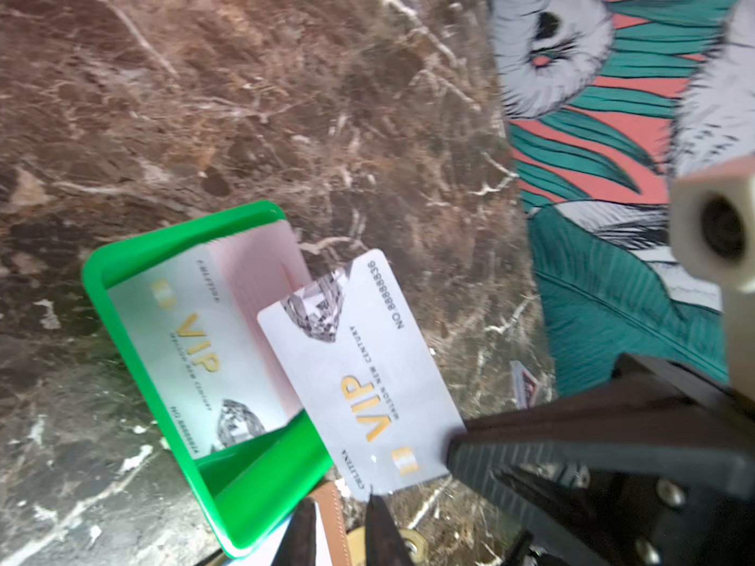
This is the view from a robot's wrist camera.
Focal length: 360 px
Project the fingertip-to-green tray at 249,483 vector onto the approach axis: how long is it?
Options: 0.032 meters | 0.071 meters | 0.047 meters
0.071 meters
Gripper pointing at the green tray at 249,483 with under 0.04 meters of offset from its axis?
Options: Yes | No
No
